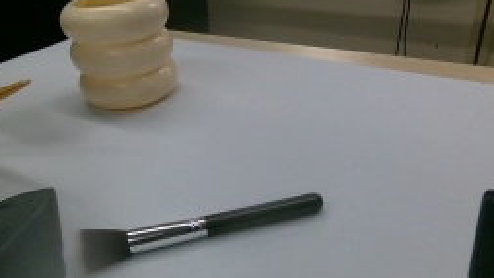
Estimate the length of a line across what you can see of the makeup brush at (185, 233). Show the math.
True size ≈ 14.0 cm
Edge pixels: (85, 250), (315, 213)
Size in the image = √((315 − 85)² + (250 − 213)²) = 233 px
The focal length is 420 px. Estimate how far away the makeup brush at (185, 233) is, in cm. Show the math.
Depth = focal length × true size / size in the image = 420 × 14.0 / 233 = 25.2 cm
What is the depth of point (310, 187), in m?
0.28
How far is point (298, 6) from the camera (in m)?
1.60
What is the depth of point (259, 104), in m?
0.40
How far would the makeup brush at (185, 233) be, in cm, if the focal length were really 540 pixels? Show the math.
Depth = focal length × true size / size in the image = 540 × 14.0 / 233 = 32.4 cm
